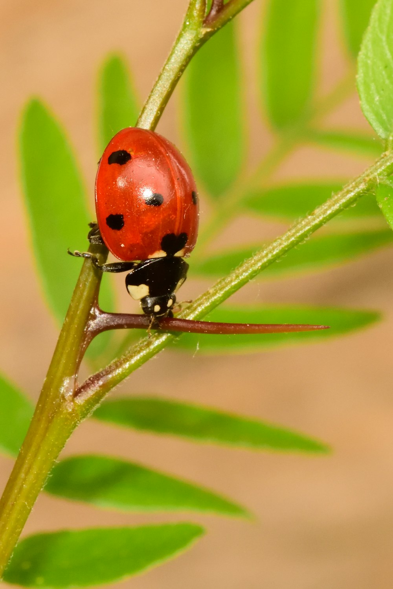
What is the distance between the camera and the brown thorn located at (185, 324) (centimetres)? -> 3.5cm.
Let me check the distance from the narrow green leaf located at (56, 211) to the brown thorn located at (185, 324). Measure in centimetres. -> 1.7cm.
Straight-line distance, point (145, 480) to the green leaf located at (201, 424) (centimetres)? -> 0.4cm.
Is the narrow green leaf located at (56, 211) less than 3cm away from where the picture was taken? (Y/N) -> N.
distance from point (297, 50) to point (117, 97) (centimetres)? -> 1.1cm.
